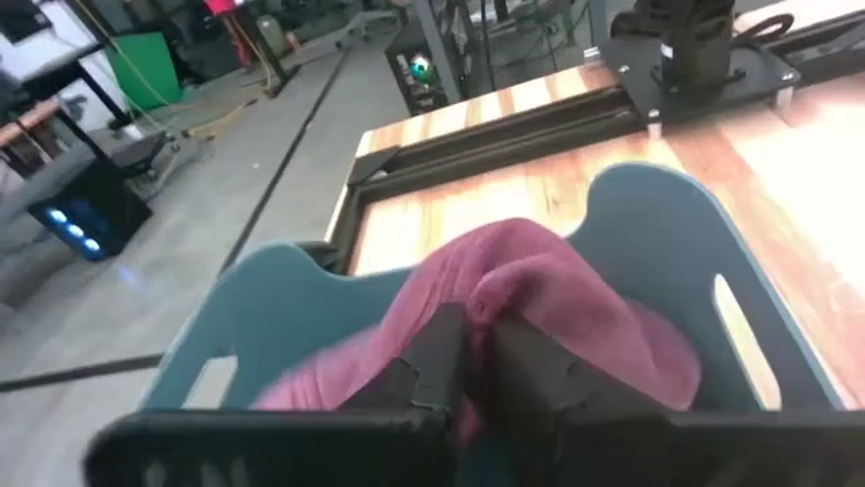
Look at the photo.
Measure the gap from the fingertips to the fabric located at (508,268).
0.020m
